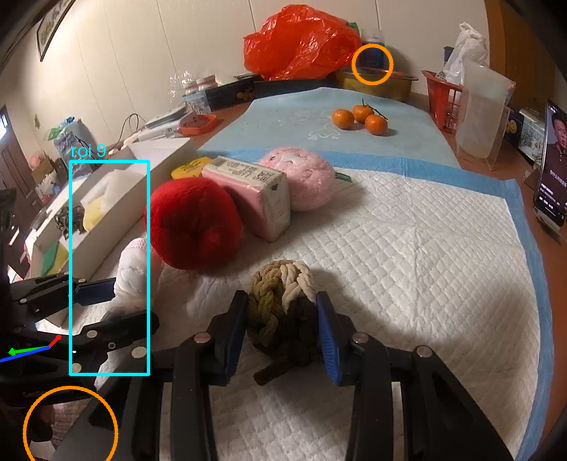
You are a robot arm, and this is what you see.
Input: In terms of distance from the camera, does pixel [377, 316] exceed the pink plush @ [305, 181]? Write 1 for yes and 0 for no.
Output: 0
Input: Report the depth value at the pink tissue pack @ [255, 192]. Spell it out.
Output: five inches
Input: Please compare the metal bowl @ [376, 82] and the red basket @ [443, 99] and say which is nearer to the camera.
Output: the red basket
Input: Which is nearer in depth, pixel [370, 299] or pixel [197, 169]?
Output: pixel [370, 299]
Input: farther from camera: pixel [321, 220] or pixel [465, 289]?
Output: pixel [321, 220]
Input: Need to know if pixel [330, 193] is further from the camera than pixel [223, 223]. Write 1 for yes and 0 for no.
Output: 1
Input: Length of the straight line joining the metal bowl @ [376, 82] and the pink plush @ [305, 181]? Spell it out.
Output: fourteen inches
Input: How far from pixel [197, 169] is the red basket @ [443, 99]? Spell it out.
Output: fifteen inches
